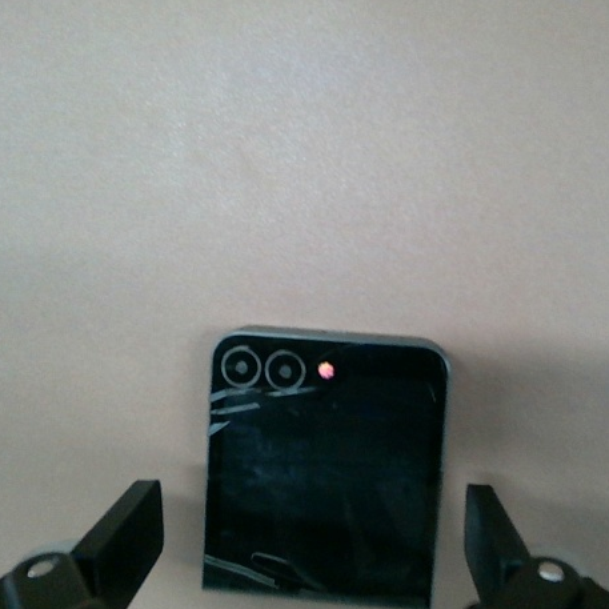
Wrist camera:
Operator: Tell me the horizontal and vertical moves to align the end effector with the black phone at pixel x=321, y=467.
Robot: right: 1 millimeter, up: 11 millimeters
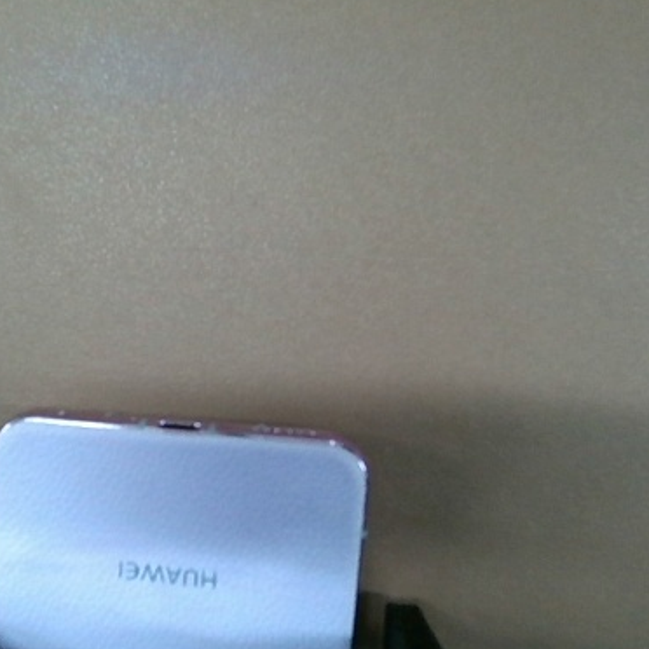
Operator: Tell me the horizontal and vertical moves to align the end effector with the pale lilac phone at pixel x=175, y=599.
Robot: left: 2 millimeters, up: 19 millimeters
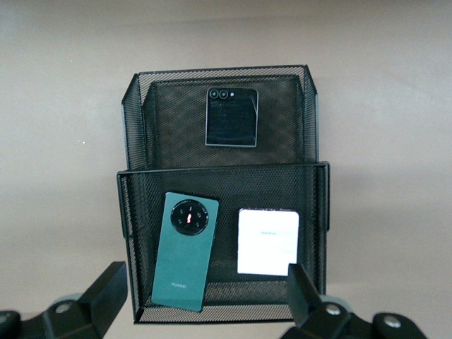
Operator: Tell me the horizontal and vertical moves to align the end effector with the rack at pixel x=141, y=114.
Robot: left: 113 millimeters, up: 114 millimeters
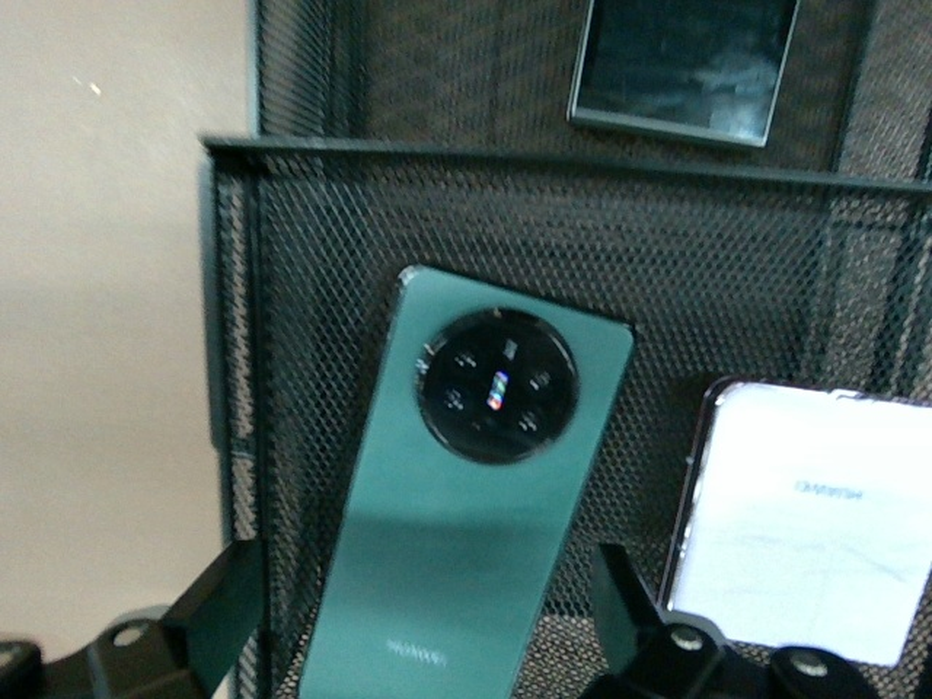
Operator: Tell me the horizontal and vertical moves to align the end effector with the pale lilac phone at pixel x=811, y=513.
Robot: right: 114 millimeters, up: 11 millimeters
